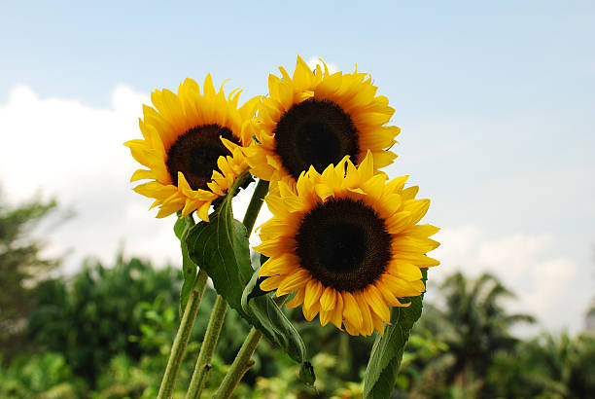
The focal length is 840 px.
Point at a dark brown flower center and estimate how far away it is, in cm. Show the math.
Position in the image: (343, 244)
Opposite edges: (302, 219), (385, 269)
Apparent size = sqrt((385 - 302)**2 + (269 - 219)**2) = 97 px
Physical size ~ 7.6 cm
Depth = focal length * physical size / apparent size = 840 * 7.6 / 97 = 65.8 cm
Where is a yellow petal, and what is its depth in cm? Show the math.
Position in the image: (352, 310)
Opposite edges: (345, 292), (359, 330)
Apparent size = sqrt((359 - 345)**2 + (330 - 292)**2) = 40 px
Physical size ~ 3.1 cm
Depth = focal length * physical size / apparent size = 840 * 3.1 / 40 = 65.1 cm
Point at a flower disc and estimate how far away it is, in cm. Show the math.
Position in the image: (345, 245)
Opposite edges: (262, 226), (438, 263)
Apparent size = sqrt((438 - 262)**2 + (263 - 226)**2) = 180 px
Physical size ~ 14.1 cm
Depth = focal length * physical size / apparent size = 840 * 14.1 / 180 = 65.8 cm
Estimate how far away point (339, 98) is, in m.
0.728
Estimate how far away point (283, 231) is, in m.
0.649
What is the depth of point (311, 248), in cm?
66.1
